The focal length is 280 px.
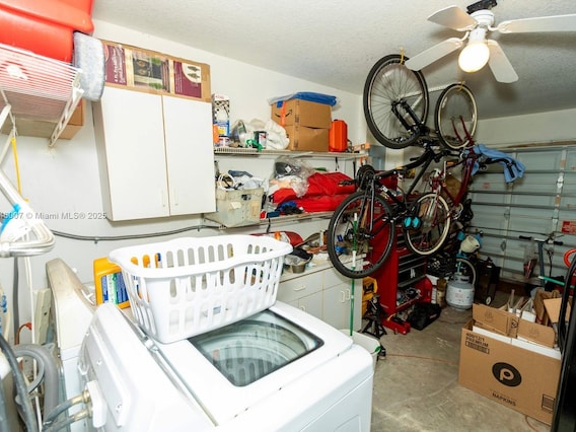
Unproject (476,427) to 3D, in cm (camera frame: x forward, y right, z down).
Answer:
(178, 125, 140)

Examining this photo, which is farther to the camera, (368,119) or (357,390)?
(368,119)

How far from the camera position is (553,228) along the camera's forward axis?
377 cm

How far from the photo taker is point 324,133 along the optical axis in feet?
8.64

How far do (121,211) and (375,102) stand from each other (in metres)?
2.35

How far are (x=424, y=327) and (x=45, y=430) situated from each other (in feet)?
10.3

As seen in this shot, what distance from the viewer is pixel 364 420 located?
0.84 m

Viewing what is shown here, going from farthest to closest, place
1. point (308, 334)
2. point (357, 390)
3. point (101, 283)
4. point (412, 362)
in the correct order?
point (412, 362) > point (101, 283) > point (308, 334) > point (357, 390)

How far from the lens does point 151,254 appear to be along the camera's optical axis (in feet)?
3.96

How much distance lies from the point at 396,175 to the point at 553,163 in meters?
2.75

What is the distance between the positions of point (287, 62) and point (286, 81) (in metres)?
0.32

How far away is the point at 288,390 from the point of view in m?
0.69

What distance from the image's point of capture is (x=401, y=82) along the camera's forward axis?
2725mm

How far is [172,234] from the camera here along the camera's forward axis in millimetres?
2143

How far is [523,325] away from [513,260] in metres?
2.86

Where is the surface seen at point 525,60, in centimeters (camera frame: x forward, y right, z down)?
(213, 190, -124)

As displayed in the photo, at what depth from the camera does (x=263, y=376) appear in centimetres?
76

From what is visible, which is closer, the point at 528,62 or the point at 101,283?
the point at 101,283

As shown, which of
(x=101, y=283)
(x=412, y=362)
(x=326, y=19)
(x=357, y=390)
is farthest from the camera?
(x=412, y=362)

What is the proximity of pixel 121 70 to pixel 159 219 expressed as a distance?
0.97 meters

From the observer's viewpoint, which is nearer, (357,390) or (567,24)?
(357,390)

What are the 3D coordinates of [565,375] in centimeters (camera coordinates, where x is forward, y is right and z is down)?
(128, 135, 77)

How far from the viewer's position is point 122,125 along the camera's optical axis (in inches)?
65.9
